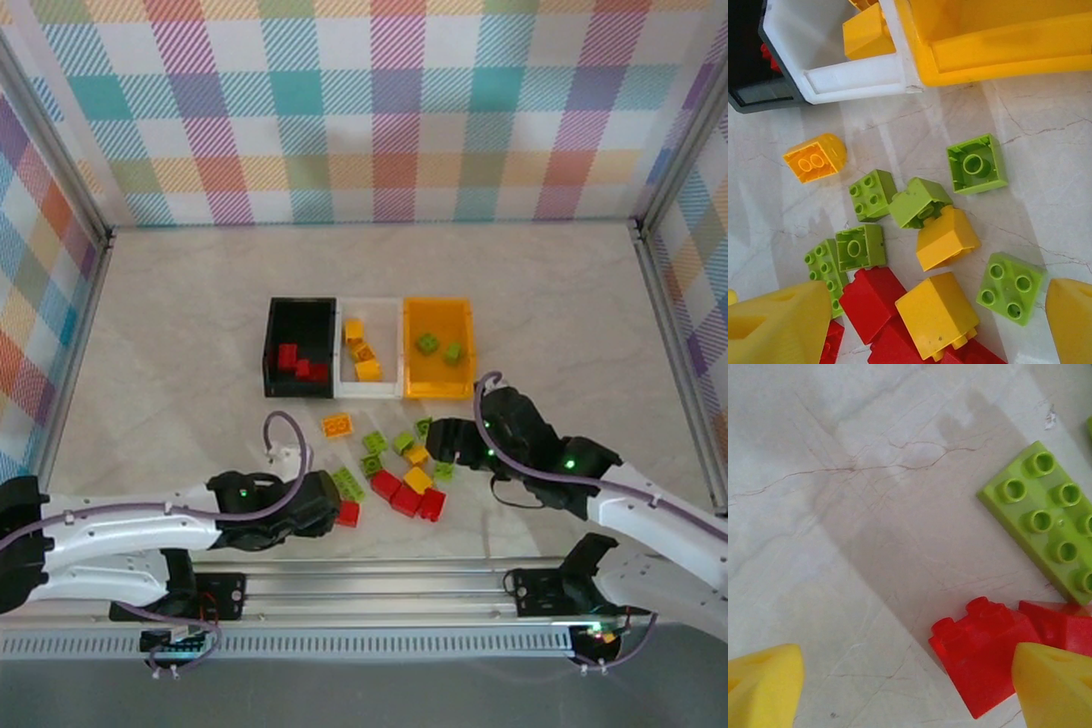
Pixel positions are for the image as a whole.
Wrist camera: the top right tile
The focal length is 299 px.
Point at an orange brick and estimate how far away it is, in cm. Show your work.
Position in the image: (815, 158)
Opposite edges: (792, 170), (845, 147)
Size in pixels = sqrt((845 - 792)**2 + (170 - 147)**2) = 58 px
True size ~ 5.5 cm
Depth = focal length * true size / size in pixels = 299 * 5.5 / 58 = 28.4 cm
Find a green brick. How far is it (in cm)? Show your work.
Position in the image: (1012, 284)
Opposite edges: (982, 277), (1037, 299)
Size in pixels = sqrt((1037 - 982)**2 + (299 - 277)**2) = 59 px
True size ~ 3.2 cm
Depth = focal length * true size / size in pixels = 299 * 3.2 / 59 = 16.2 cm
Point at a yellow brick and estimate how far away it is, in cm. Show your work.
Position in the image: (939, 314)
Opposite edges: (919, 284), (956, 348)
Size in pixels = sqrt((956 - 919)**2 + (348 - 284)**2) = 74 px
True size ~ 4.2 cm
Depth = focal length * true size / size in pixels = 299 * 4.2 / 74 = 17.0 cm
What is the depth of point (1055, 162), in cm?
18.6
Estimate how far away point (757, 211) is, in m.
0.334
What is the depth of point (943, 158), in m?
0.226
